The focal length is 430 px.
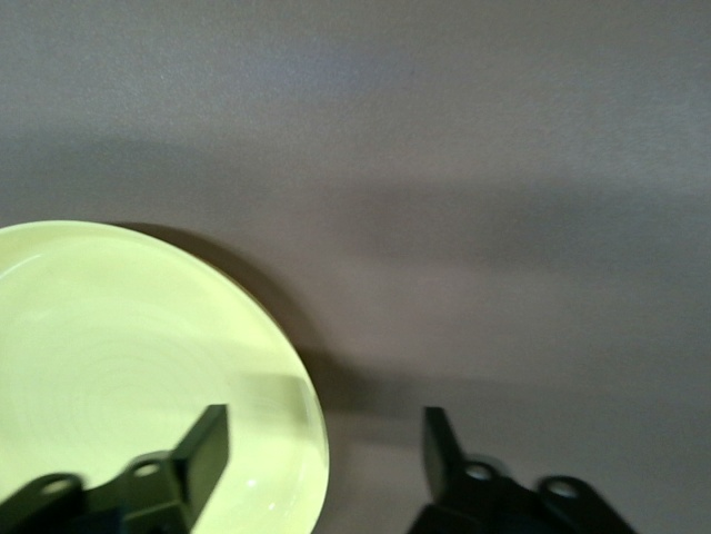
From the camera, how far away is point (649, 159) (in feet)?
0.498

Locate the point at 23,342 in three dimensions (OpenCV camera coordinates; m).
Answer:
(-0.142, 0.031, 0.181)

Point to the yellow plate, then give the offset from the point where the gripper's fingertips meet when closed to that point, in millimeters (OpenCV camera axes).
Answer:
(133, 367), offset (-85, -18, 18)

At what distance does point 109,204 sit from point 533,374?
183 millimetres

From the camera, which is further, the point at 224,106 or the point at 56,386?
the point at 56,386

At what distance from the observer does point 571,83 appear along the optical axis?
14.8 cm

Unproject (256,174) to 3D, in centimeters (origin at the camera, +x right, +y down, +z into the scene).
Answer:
(-3.9, -3.6, 16.2)

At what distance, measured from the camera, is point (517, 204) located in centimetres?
15.8

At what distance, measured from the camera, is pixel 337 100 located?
154 mm

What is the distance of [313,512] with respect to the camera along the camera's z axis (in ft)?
0.586

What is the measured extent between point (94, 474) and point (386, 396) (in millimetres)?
139

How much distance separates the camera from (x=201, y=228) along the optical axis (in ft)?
0.553

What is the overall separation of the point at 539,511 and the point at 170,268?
145mm

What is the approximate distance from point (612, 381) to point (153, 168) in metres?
0.200

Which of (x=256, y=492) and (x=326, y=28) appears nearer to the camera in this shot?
(x=326, y=28)

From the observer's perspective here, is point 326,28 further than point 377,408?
No

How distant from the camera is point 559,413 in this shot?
0.581ft

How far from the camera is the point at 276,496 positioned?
7.38 inches
